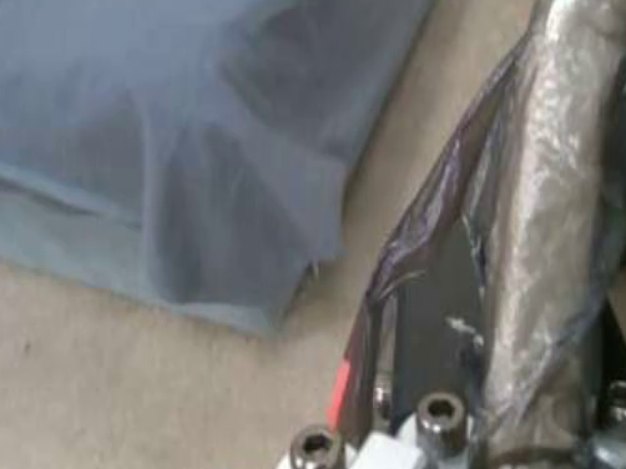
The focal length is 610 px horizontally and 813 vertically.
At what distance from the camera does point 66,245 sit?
0.74 meters

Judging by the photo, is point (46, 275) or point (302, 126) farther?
point (46, 275)

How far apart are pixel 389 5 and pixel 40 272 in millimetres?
512

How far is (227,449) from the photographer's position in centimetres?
61.4

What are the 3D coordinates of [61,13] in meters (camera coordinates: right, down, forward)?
(-0.190, -0.128, 0.510)

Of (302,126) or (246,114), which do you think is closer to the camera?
(246,114)

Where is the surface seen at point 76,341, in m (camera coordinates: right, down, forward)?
(-0.270, 0.095, 0.757)

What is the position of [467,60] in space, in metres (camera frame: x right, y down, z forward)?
(0.218, -0.183, 0.841)

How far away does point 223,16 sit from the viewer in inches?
18.65

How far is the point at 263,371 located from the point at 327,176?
198 millimetres

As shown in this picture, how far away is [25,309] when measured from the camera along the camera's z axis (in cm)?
81.2

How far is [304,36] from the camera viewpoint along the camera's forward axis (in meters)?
0.53

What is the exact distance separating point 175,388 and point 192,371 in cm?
2.2

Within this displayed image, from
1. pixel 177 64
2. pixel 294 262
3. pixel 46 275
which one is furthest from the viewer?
pixel 46 275

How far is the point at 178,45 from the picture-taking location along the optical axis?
461 millimetres

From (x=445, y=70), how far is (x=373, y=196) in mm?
199

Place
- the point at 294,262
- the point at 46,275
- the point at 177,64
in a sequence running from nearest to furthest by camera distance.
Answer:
the point at 177,64, the point at 294,262, the point at 46,275

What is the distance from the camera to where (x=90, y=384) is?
28.12 inches

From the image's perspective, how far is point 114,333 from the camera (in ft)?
2.44

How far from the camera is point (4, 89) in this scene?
0.50 meters

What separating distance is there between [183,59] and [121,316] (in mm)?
370

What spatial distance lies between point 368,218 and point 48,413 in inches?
15.27

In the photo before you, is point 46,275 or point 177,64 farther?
point 46,275
